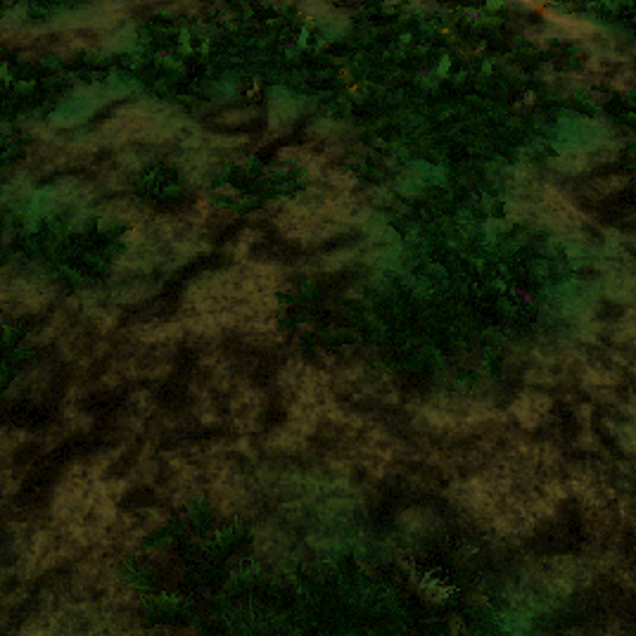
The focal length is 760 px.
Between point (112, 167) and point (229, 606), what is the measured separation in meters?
4.70

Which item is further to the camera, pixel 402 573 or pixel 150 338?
pixel 150 338

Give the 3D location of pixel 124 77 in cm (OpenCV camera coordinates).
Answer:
(-244, -306, 905)

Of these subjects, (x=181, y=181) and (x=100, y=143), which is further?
(x=100, y=143)

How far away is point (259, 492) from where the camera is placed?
18.5ft

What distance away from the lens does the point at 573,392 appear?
255 inches

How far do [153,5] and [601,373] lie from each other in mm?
7724

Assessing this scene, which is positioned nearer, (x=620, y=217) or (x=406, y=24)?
(x=620, y=217)

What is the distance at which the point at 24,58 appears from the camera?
9.31m

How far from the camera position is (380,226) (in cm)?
757

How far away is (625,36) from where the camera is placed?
1016 centimetres

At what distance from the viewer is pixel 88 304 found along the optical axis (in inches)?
259

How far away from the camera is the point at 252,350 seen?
6.44 metres

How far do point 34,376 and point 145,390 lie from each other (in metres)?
0.93

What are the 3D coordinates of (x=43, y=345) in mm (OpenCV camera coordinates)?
(-2328, 232, 6229)

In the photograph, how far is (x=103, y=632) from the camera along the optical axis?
16.0 ft

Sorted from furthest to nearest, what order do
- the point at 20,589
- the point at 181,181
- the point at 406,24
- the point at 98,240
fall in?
1. the point at 406,24
2. the point at 181,181
3. the point at 98,240
4. the point at 20,589

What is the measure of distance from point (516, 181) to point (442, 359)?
262cm

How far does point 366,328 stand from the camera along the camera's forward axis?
263 inches

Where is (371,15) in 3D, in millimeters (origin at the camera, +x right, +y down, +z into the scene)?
(719, -4201, 10347)

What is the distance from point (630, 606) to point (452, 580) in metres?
1.02

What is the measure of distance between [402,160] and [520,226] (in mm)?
1414

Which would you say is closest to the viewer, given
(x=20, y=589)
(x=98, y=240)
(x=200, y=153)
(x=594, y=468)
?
(x=20, y=589)
